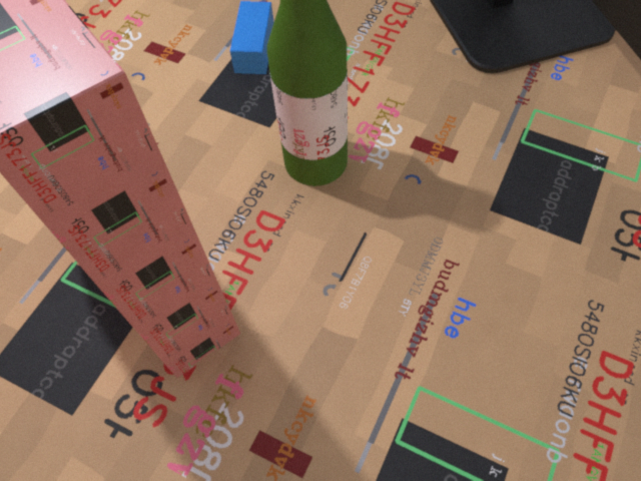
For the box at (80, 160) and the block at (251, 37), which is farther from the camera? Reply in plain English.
Ranking the box at (80, 160) and the block at (251, 37) by depth, the farther comes out as the block.
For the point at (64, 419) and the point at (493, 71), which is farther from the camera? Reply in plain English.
Ranking the point at (64, 419) and the point at (493, 71) by depth, the farther comes out as the point at (493, 71).
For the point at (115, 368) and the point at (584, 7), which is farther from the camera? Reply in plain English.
Ranking the point at (115, 368) and the point at (584, 7) by depth, the farther comes out as the point at (584, 7).
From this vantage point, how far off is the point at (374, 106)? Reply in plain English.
The estimated depth of the point at (374, 106) from the camera is 59.4 cm.
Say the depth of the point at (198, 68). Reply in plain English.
The distance between the camera and the point at (198, 68) comes out to 62.9 cm.
